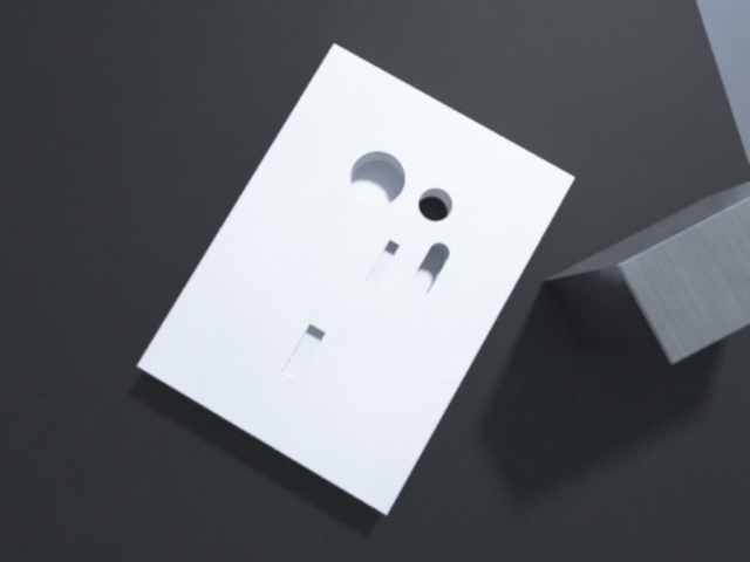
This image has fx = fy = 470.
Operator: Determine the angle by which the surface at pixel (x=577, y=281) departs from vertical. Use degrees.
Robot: 0
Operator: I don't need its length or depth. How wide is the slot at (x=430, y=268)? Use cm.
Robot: 1
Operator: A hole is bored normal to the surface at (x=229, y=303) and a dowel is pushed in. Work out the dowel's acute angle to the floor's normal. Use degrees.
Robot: 0
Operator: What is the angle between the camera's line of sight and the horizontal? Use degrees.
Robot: 86
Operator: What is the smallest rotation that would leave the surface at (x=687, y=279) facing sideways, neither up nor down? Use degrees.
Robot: 90
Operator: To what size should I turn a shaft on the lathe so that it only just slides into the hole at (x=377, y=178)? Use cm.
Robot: 3
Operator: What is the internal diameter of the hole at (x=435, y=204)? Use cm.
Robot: 2
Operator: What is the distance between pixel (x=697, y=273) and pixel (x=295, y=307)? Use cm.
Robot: 18
